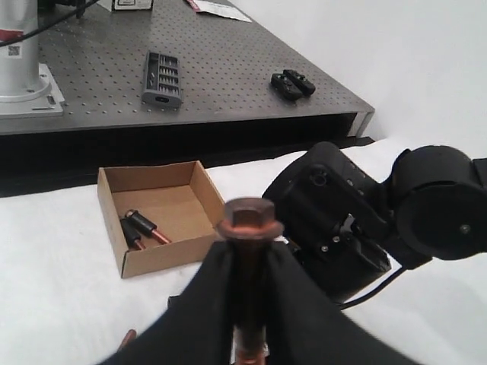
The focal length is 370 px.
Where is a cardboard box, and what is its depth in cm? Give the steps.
Location: (168, 258)
Edges: (106, 225), (221, 197)
Size in the image = √((221 − 106)² + (225 − 197)²) = 118 px
Real size ≈ 15.7 cm
Depth = focal length × real size / size in the image = 370 × 15.7 / 118 = 49.2 cm
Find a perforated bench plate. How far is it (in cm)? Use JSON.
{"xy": [229, 61], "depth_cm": 96.5}
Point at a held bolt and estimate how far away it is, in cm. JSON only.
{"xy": [249, 229], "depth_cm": 10.7}
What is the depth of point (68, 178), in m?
0.565
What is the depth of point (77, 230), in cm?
48.3
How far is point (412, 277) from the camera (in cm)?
58.5
